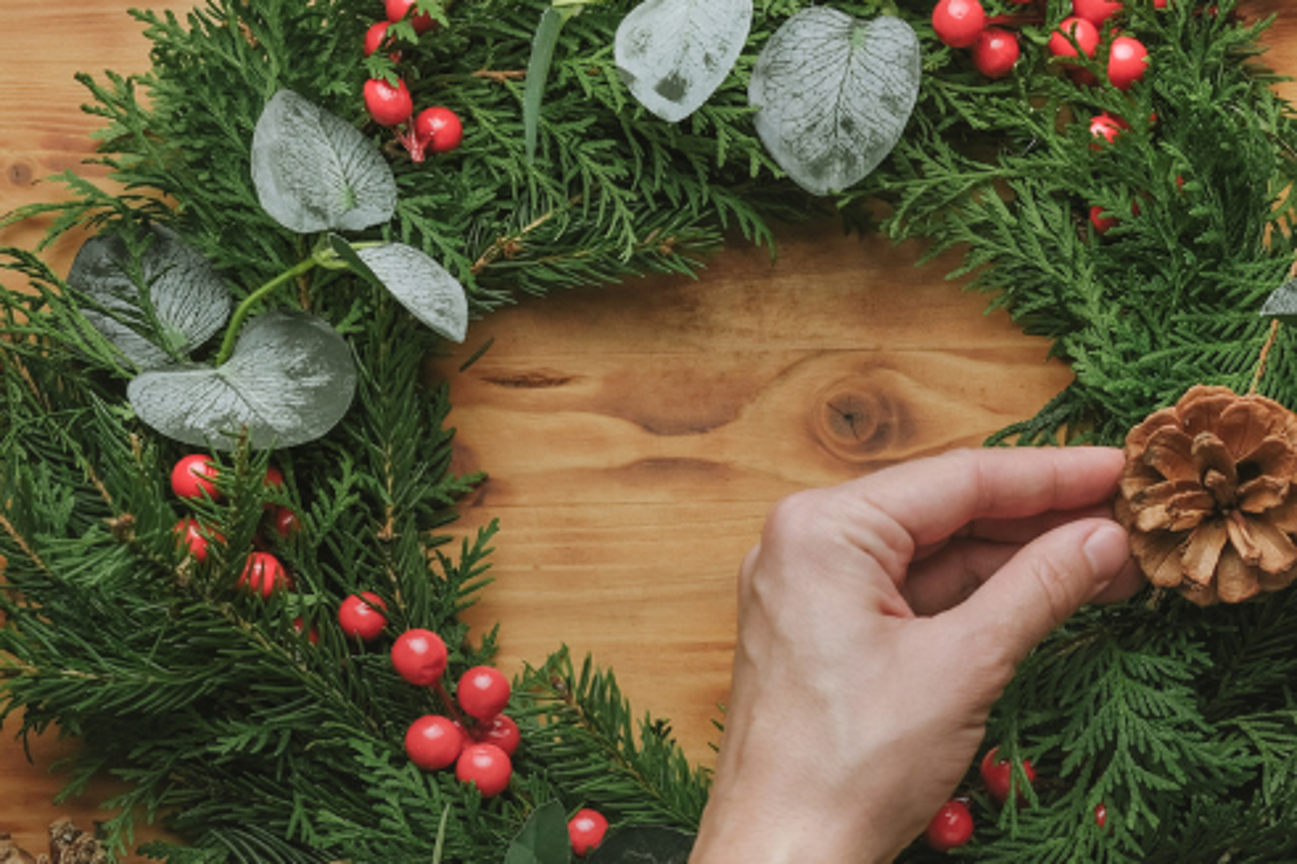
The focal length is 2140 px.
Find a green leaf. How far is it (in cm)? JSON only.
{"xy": [257, 387], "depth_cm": 63.3}
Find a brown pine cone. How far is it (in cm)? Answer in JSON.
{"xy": [1219, 495], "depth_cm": 60.2}
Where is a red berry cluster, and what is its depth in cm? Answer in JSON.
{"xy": [402, 6], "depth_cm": 65.0}
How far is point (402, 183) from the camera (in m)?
0.655
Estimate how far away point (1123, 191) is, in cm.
64.2
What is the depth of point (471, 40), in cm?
66.4
